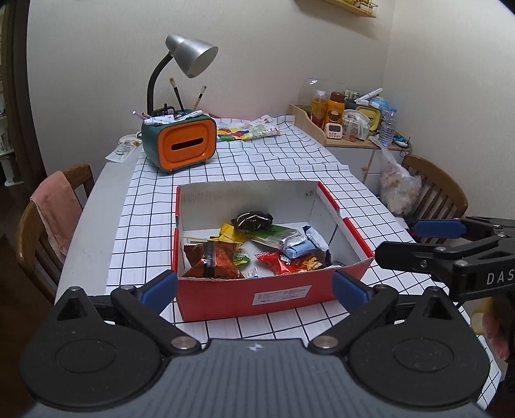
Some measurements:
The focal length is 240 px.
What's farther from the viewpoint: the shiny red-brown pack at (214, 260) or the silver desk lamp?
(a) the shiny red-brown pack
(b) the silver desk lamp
b
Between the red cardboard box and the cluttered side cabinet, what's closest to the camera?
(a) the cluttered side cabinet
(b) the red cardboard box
b
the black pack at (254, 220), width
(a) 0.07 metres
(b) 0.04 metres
b
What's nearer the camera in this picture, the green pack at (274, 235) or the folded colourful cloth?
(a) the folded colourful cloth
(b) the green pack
b
